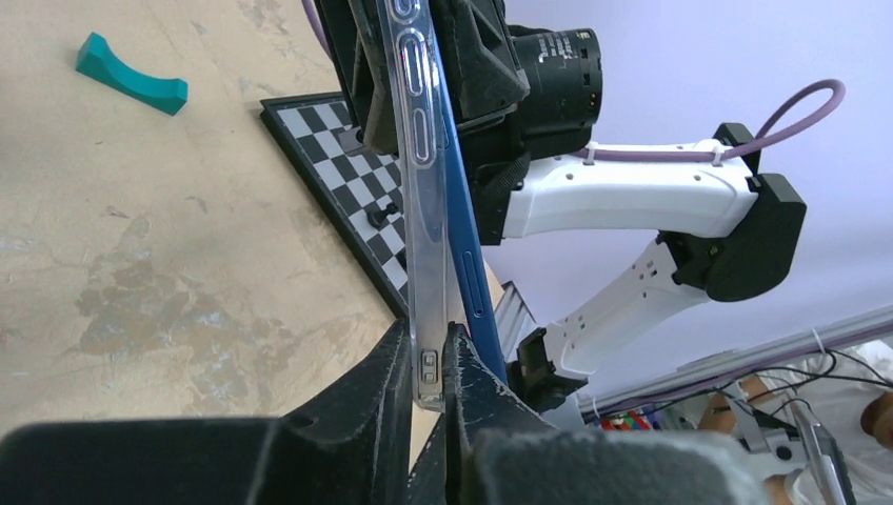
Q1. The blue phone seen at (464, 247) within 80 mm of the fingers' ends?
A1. yes

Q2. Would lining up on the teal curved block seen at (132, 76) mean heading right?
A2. no

